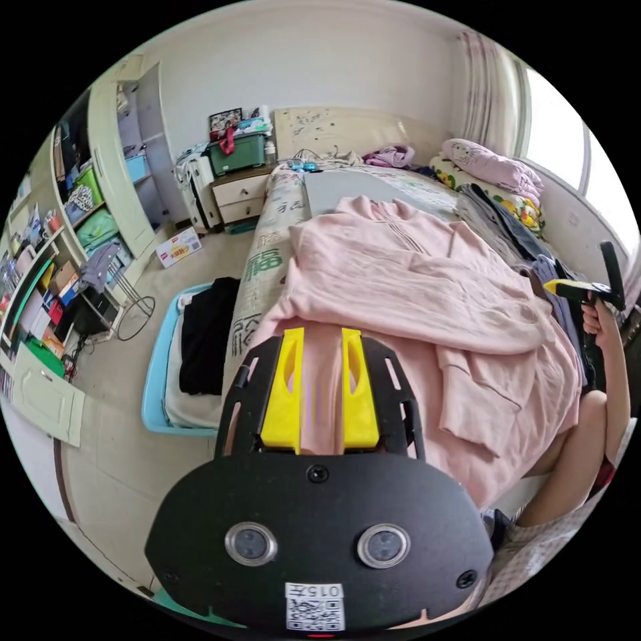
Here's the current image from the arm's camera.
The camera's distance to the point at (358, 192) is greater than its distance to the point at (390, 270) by 16 inches.
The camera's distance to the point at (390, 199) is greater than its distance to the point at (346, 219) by 8 inches.
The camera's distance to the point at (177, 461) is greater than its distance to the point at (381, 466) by 20 inches.
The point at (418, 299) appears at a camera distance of 10 inches.
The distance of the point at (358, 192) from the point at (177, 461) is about 58 inches.
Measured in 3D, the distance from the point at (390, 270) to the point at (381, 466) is 13 inches.
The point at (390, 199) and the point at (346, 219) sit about 16 inches from each other.
